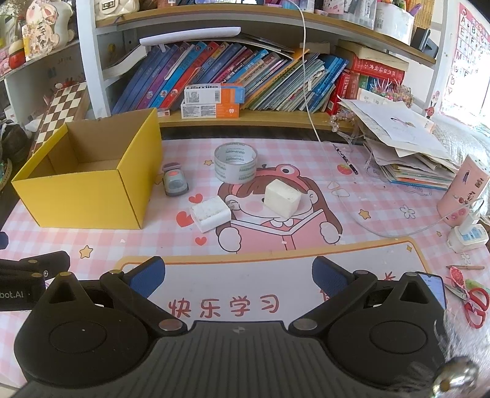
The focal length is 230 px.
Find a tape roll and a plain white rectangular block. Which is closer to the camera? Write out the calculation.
Tape roll: at (232, 170), depth: about 40.3 cm
Plain white rectangular block: at (281, 198), depth: about 35.2 cm
Compare the depths: 35.2 < 40.3
Answer: plain white rectangular block
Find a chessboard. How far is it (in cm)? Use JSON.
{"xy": [70, 103], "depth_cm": 44.6}
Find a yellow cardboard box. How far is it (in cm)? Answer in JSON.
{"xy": [92, 176], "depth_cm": 25.9}
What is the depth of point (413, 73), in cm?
50.1
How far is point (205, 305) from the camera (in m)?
0.261
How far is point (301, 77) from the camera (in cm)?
52.7
